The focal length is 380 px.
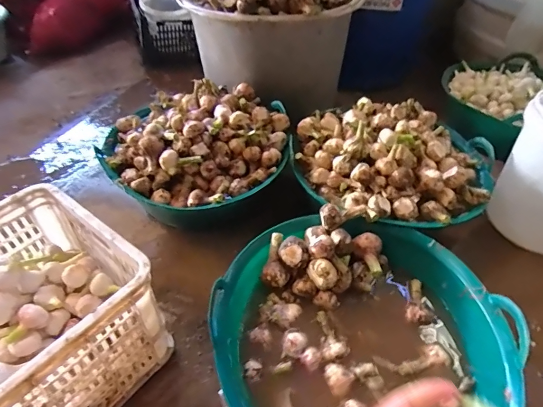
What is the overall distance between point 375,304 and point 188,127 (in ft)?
2.12

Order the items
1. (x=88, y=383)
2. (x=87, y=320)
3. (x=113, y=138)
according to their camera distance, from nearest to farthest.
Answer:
(x=87, y=320)
(x=88, y=383)
(x=113, y=138)

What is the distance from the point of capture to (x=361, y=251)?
84.8cm

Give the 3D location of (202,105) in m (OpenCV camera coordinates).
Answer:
(-0.209, -0.300, 1.150)

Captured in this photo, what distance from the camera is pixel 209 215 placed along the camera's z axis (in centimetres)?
110.5

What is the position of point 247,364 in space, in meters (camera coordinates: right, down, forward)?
(-0.045, 0.301, 0.709)

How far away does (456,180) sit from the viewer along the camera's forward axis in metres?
0.95

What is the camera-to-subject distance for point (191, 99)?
117.1 centimetres

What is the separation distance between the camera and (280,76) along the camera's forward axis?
4.284 ft

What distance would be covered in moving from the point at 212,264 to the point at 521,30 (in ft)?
5.04

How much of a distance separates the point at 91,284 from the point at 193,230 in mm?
367

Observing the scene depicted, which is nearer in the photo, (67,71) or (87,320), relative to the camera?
(87,320)

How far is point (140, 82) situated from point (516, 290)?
6.280 ft

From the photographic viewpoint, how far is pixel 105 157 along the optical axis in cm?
109.0

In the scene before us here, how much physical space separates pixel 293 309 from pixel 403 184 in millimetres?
412

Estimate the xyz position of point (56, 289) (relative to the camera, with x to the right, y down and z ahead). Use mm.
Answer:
(-443, 178, 780)

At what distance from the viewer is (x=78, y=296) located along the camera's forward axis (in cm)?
76.8

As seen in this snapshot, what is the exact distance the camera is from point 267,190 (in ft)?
3.55

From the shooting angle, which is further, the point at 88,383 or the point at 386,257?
the point at 386,257

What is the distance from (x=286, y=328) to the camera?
768mm

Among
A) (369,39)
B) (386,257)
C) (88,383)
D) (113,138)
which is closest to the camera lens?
(88,383)

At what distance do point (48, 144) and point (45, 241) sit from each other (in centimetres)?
82.0
